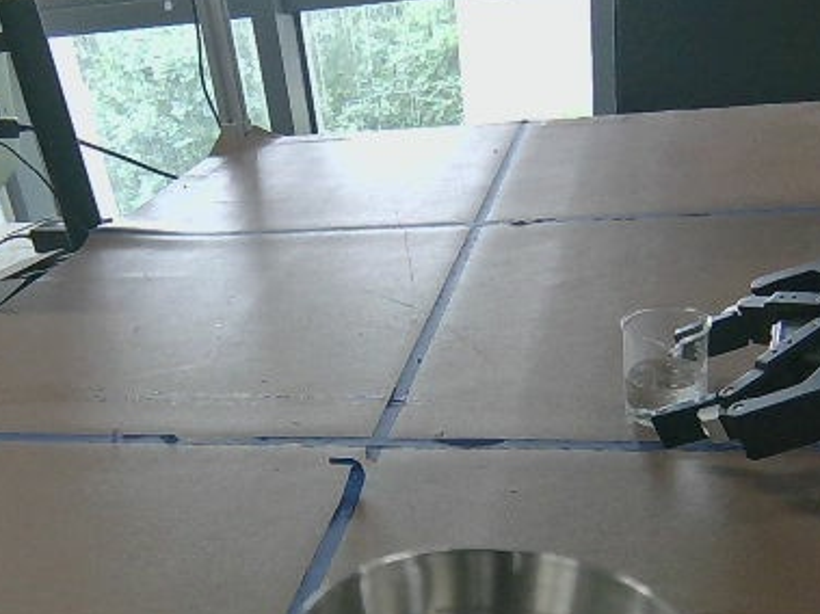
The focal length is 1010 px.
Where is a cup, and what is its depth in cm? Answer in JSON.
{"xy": [663, 338], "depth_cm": 56.9}
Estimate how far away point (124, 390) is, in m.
0.708
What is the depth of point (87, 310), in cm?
85.4
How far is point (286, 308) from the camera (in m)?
0.808
